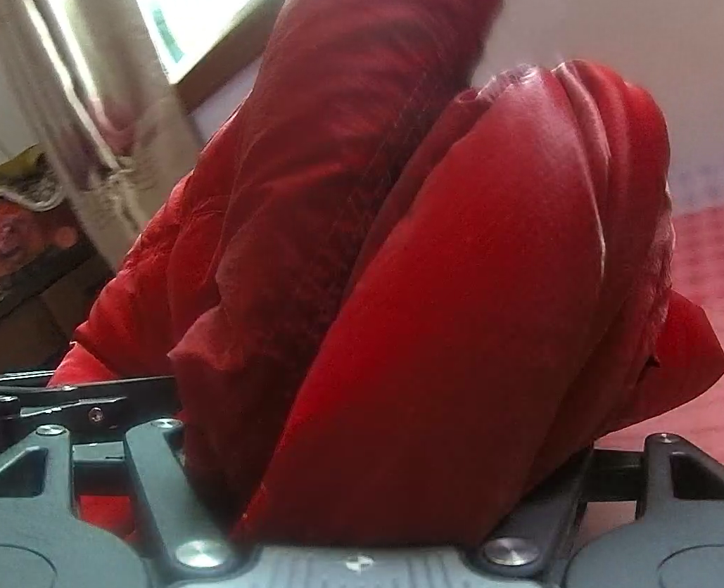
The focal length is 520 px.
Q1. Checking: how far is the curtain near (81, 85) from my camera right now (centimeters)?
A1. Looks like 77 cm.

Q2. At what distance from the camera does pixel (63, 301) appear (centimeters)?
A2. About 101 cm from the camera.

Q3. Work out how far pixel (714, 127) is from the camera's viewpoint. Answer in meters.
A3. Approximately 0.37 m.

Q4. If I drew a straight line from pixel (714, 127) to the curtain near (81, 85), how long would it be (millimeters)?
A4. It's about 919 mm.

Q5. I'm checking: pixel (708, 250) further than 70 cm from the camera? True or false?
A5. false

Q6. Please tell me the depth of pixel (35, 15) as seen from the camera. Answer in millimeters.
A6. 685 mm, roughly.

